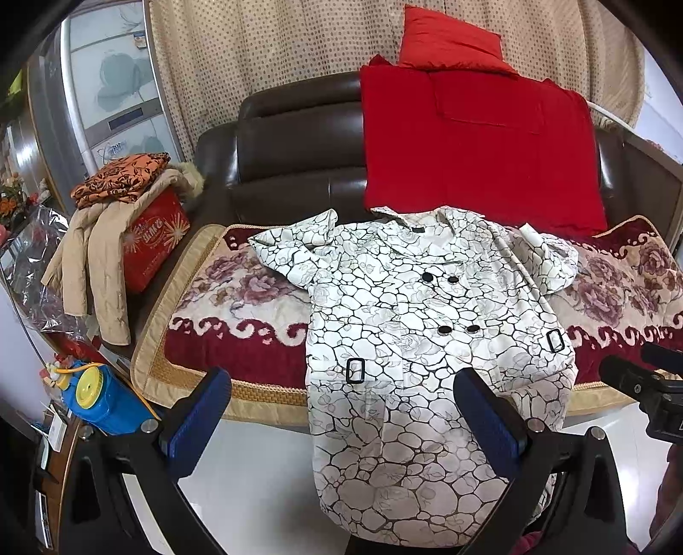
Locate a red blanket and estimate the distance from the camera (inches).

(477, 144), 24.1 inches

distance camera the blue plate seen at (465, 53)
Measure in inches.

I don't see a blue plate.

